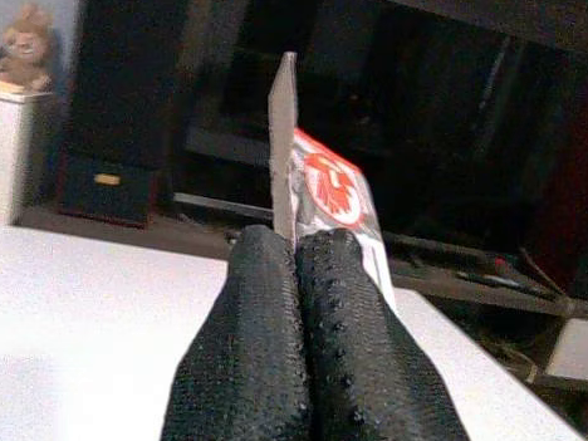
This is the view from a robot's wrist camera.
Compare the depth of the spot at pixel (479, 375) and the spot at pixel (13, 377). Which is farther?
1) the spot at pixel (13, 377) 2) the spot at pixel (479, 375)
Answer:
2
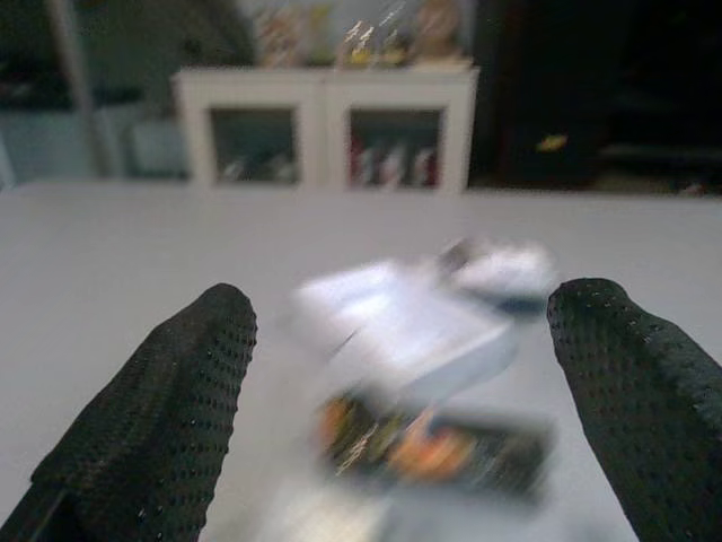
Compare the depth of the small white packet near (502, 272) and the white cabinet near (327, 125). Which is farther?
1) the white cabinet 2) the small white packet
Answer:
1
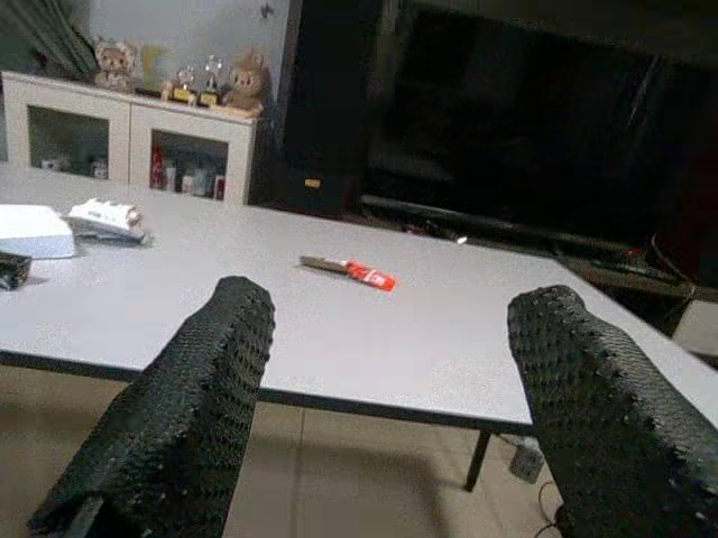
Compare the depth of the spot at pixel (53, 354) and the red wrapper near (347, 271). Which is farther?
1) the red wrapper near (347, 271) 2) the spot at pixel (53, 354)
Answer:
1
